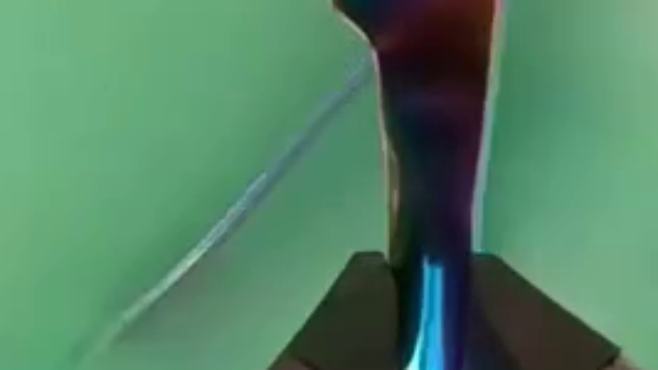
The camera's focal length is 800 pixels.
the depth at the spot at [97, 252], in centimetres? 17.6
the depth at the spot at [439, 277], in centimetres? 9.7
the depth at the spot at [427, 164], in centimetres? 10.7
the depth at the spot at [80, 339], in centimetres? 18.1
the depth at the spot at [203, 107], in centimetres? 16.2
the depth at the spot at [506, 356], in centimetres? 7.4
